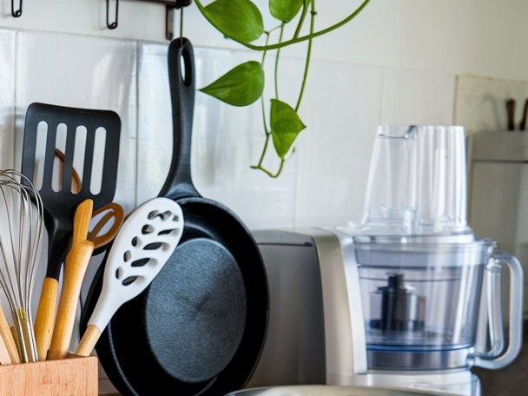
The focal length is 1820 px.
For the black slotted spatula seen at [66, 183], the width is 0.09 meters.
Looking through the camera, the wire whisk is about 1.82 meters away.
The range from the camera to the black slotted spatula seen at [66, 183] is 1.84 meters.
